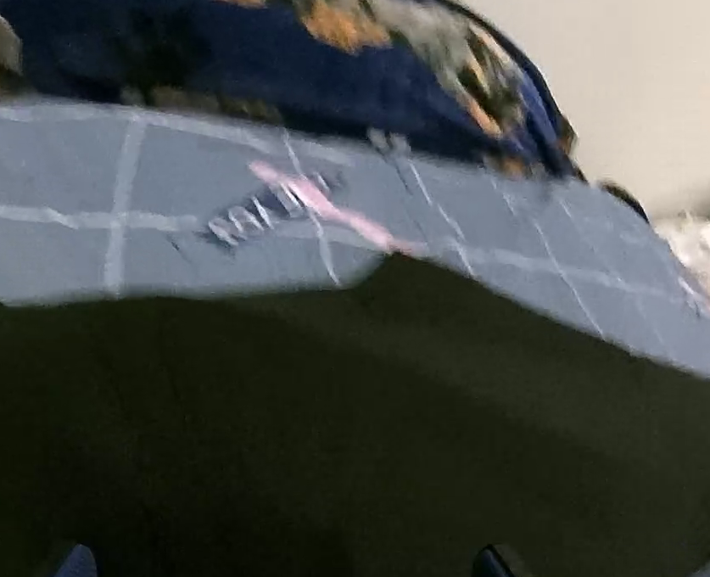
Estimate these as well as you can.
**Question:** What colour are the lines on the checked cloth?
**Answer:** The lines are white or very pale.

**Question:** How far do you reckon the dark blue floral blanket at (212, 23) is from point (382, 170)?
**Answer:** 0.191 m

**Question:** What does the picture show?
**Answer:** A blurry close view of a checked cloth with a printed design, with a patterned fabric item behind it and a large dark area in front.

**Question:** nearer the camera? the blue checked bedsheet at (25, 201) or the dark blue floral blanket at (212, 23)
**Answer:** The blue checked bedsheet

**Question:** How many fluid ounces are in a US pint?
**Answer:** 16 US fluid ounces

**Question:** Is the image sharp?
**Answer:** No, it is blurry, as if the camera was moving.

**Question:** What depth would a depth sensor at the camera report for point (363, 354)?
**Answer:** 0.231 m

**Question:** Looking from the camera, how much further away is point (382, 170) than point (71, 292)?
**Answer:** 0.234 m

